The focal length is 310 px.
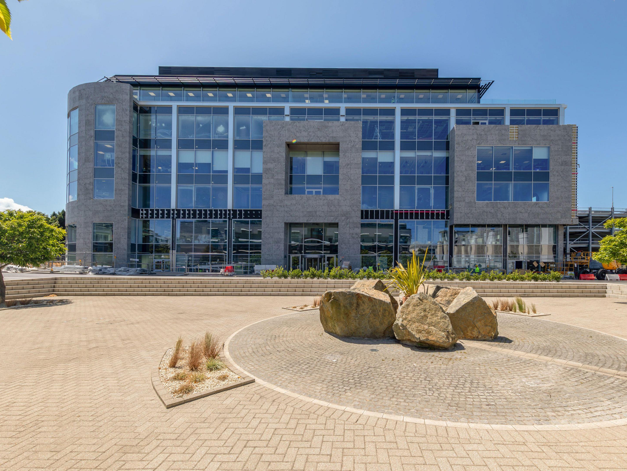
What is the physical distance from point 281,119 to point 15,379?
116ft

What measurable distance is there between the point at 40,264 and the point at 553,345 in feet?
78.3

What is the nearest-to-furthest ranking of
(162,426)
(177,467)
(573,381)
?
(177,467)
(162,426)
(573,381)

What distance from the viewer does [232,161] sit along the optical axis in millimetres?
36591

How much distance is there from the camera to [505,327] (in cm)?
1065

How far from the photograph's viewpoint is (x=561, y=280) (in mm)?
29967

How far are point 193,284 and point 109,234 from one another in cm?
2030

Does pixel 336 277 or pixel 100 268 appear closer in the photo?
pixel 336 277

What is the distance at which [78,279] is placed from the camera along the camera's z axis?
21.9 m

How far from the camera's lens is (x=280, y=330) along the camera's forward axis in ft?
33.8

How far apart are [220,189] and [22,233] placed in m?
21.6

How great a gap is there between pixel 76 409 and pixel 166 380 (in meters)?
1.41

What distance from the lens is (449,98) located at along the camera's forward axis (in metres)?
38.8

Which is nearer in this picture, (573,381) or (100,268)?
(573,381)

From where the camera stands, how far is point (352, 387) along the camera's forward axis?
5756 mm

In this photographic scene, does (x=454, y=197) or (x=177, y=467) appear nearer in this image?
(x=177, y=467)

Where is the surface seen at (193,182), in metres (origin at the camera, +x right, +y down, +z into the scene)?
(-14.47, -6.41, 36.81)

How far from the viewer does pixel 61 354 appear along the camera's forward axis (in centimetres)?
778

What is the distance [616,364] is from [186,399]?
358 inches

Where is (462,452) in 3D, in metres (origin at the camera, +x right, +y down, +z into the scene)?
(1.88, 2.73, 3.88)

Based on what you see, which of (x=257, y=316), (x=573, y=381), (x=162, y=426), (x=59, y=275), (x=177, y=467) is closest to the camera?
(x=177, y=467)

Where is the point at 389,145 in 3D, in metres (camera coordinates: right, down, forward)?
(8.87, -10.55, 35.99)

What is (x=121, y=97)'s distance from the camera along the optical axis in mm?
35787
